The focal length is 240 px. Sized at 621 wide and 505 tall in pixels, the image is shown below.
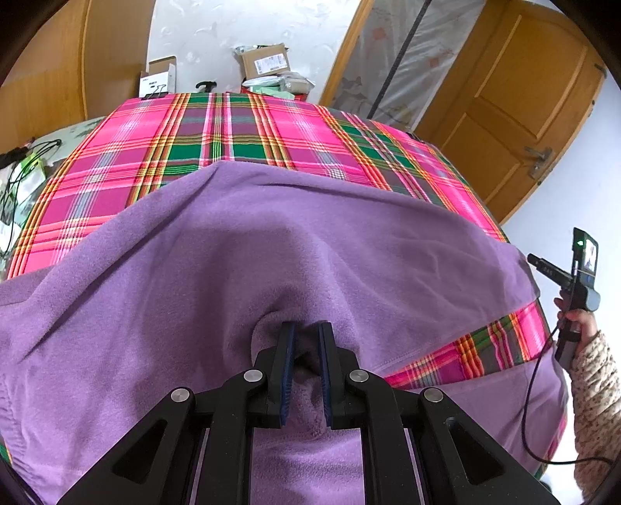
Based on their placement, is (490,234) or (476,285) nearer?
(476,285)

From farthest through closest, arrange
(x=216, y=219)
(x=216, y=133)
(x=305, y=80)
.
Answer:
(x=305, y=80), (x=216, y=133), (x=216, y=219)

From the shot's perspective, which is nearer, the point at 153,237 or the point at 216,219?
the point at 153,237

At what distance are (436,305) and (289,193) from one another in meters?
0.170

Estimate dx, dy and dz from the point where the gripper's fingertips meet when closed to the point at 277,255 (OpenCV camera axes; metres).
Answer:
(-0.020, -0.042, 0.020)

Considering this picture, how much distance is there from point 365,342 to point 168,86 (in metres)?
1.244

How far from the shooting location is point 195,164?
8.34 inches

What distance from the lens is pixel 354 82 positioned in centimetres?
118.7

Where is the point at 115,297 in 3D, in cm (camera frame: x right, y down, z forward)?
(-12.7, 2.0, 11.8)

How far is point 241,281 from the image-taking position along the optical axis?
0.472 ft

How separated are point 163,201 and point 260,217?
0.078 meters

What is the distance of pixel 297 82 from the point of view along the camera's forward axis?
788mm

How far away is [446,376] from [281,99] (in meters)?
0.508

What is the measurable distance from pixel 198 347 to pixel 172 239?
83mm

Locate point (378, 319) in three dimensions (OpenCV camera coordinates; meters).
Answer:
(0.051, 0.038, 0.168)

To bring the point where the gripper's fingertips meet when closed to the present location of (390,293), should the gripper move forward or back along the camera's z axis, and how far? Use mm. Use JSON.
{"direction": "forward", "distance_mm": 57}

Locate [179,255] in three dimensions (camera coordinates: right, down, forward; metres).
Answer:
(-0.092, -0.008, 0.151)

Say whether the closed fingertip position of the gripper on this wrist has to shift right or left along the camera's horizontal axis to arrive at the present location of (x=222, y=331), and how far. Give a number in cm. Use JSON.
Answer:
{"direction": "left", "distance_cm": 5.1}

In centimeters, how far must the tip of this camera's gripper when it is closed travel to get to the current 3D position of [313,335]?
1.3

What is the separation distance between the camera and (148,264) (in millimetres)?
139

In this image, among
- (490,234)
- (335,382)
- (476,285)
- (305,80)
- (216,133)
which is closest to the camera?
(335,382)

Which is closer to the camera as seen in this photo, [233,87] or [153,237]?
[153,237]

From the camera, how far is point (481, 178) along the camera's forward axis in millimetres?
966

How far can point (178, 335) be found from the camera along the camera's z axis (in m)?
0.123

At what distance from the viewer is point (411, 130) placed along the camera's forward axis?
1529 millimetres

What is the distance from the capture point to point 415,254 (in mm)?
223

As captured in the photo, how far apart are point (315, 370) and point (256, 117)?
13.96 inches
